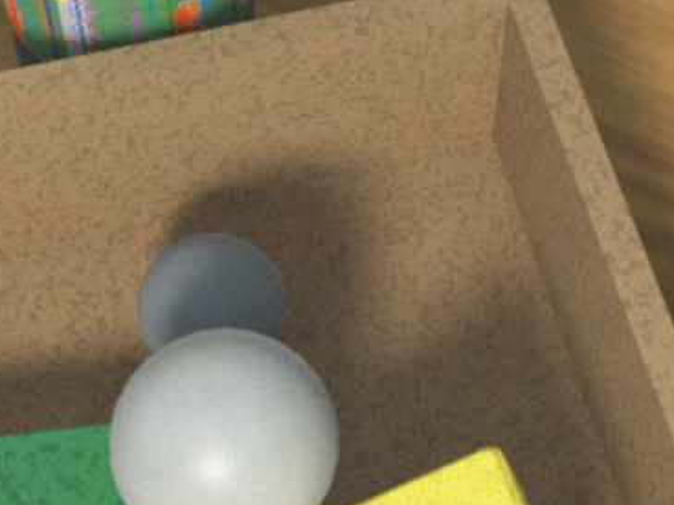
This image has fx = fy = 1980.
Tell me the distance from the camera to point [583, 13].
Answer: In this image, the depth of point [583, 13] is roughly 653 millimetres.
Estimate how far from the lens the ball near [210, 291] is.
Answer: Seen from the camera, the ball near [210, 291] lies at a depth of 550 millimetres.
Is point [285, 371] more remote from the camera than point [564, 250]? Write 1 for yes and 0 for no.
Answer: 0
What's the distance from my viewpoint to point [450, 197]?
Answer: The scene depth at point [450, 197] is 614 millimetres.
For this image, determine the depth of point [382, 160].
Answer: The estimated depth of point [382, 160] from the camera is 620 millimetres.
